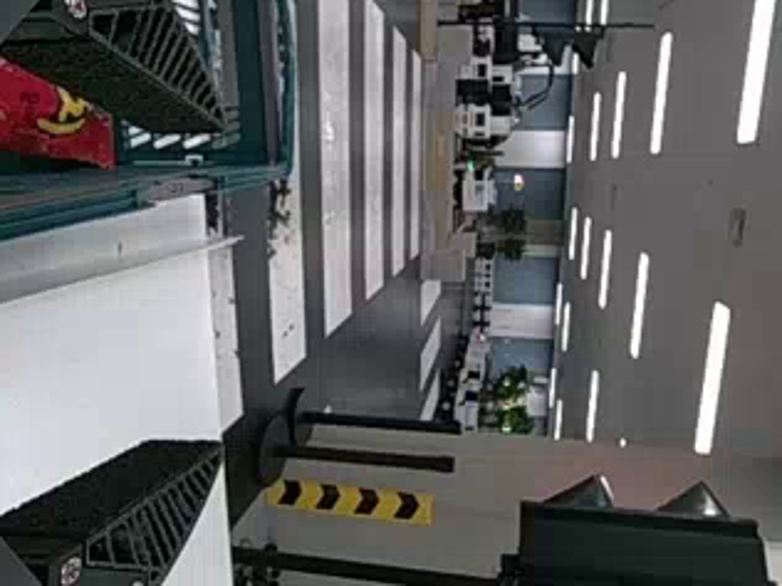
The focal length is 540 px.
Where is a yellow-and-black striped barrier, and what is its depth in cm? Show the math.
Location: (335, 500)
Edge pixels: (268, 491), (433, 511)
Span in the image = sqrt((433 - 268)^2 + (511 - 491)^2) = 166 px
True span ≈ 78.7 cm
Depth = focal length * true span / span in the image = 540 * 78.7 / 166 = 256.0 cm
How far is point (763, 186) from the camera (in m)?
3.414
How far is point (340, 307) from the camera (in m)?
3.539
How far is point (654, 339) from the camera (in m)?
5.617
